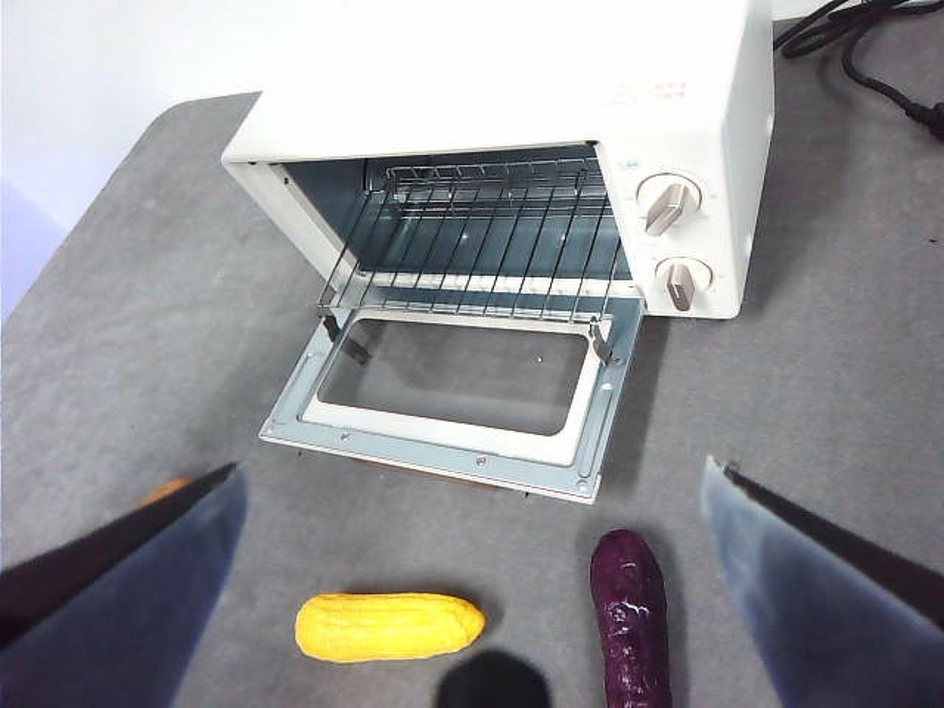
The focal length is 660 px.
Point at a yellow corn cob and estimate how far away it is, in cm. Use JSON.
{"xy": [342, 627], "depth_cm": 43.9}
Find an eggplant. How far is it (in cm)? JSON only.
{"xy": [627, 589], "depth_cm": 39.1}
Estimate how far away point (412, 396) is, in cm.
57.7
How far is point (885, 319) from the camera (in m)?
0.465
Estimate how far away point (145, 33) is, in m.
0.916
